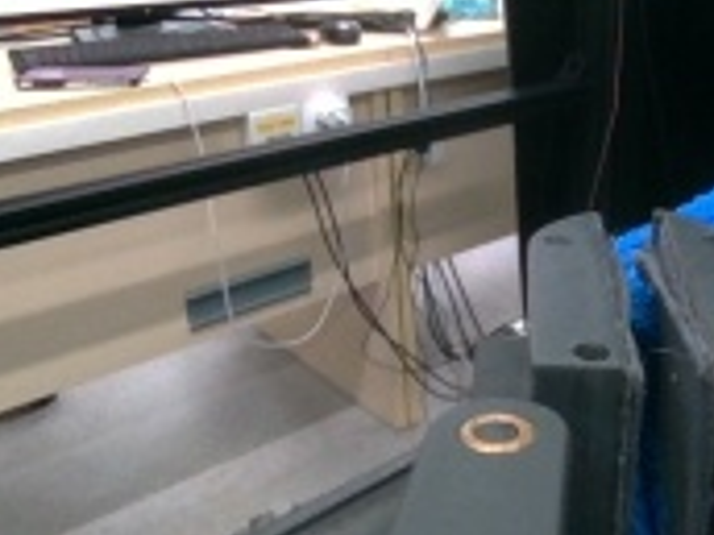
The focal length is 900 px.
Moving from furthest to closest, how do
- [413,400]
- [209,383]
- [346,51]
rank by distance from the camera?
[209,383], [413,400], [346,51]

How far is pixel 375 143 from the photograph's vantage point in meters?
1.129

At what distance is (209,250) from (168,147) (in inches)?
7.65

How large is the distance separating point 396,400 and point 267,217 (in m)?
0.479

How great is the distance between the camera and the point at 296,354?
6.699 feet

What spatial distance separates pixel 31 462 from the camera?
1.809 metres

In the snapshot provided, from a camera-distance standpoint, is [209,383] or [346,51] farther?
[209,383]

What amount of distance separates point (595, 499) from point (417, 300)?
5.512 ft

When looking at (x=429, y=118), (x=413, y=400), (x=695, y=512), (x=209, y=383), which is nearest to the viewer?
(x=695, y=512)

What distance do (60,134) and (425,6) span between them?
2.615 ft

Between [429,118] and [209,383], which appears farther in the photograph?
[209,383]

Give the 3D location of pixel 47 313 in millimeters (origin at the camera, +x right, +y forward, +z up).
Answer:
(-416, 1355, -62)

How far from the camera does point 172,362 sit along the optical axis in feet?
6.868

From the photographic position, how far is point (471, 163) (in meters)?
1.641

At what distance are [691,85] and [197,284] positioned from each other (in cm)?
82.1

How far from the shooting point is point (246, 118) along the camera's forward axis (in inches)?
53.87

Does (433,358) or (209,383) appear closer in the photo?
(433,358)

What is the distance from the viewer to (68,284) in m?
1.357

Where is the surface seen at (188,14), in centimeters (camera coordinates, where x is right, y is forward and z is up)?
(-28.6, 166.5, 44.8)

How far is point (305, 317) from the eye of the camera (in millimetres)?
2018

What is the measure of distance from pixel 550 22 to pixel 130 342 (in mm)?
783

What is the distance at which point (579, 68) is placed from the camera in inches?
51.46

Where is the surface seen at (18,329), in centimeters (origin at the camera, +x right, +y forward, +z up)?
(-44.9, 134.5, -8.4)
